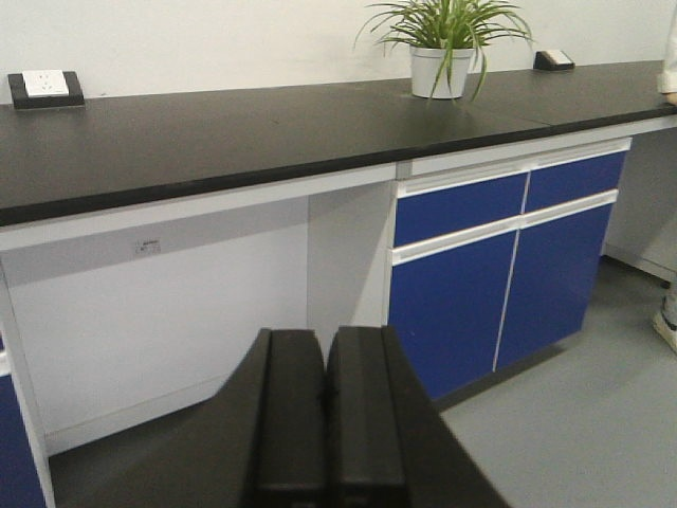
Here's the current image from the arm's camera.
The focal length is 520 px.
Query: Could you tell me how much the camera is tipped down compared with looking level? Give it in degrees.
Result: 27°
